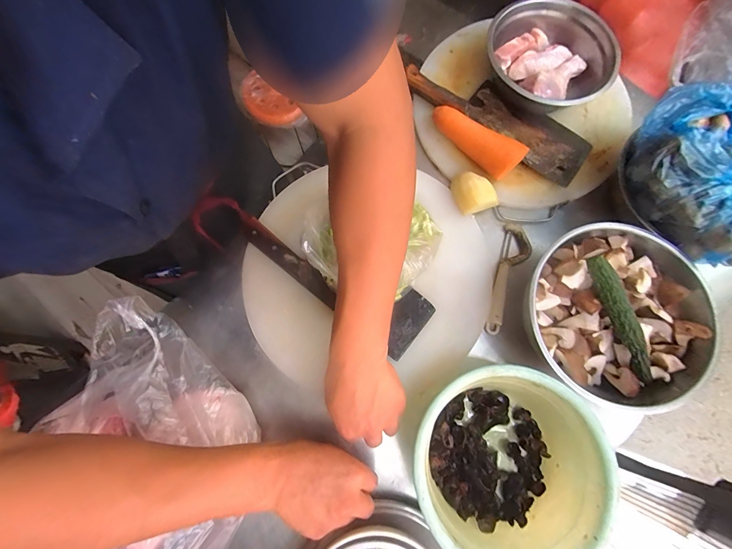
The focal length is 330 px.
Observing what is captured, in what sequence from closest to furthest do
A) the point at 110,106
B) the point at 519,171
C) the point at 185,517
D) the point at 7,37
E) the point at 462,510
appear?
the point at 7,37 → the point at 110,106 → the point at 185,517 → the point at 462,510 → the point at 519,171

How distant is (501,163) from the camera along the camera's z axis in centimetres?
49.6

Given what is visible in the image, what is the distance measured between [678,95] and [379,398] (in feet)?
1.94

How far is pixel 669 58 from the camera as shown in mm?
685

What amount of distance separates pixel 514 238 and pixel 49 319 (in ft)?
6.03

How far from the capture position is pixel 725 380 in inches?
23.30

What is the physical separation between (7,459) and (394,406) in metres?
0.33

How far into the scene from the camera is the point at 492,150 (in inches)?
19.57

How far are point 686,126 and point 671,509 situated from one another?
1.848 feet

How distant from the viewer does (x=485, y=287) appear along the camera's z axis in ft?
1.64

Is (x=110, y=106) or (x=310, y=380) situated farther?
(x=310, y=380)

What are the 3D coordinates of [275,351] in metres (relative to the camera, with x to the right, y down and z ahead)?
(-0.130, 0.111, 0.472)

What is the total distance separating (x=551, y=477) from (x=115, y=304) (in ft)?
1.93

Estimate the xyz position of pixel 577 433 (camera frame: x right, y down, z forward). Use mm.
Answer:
(256, 193, 395)

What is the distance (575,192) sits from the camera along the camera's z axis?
520 millimetres

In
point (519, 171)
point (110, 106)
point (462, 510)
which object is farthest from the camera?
point (519, 171)

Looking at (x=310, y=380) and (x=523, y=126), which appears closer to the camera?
(x=310, y=380)

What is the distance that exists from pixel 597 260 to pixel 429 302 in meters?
0.21

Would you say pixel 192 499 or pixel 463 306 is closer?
pixel 192 499

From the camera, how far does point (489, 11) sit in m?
1.07

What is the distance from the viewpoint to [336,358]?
1.155 feet

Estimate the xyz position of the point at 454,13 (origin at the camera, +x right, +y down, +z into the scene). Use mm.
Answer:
(316, -928, 1160)

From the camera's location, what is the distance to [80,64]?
178 mm
